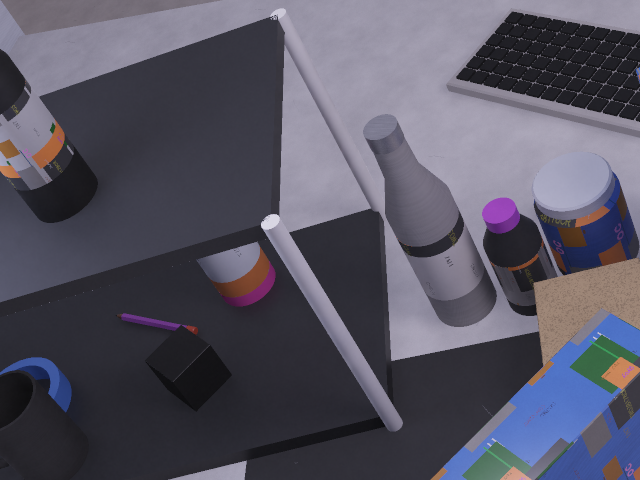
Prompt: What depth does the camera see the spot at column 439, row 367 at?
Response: 45.5 inches

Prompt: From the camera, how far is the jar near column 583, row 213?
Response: 42.7 inches

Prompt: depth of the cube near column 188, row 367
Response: 46.8 inches

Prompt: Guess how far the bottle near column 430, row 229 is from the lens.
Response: 42.9 inches

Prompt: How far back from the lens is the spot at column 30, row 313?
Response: 55.7 inches

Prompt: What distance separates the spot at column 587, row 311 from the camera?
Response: 42.0 inches

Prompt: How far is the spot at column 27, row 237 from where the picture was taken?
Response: 41.8 inches

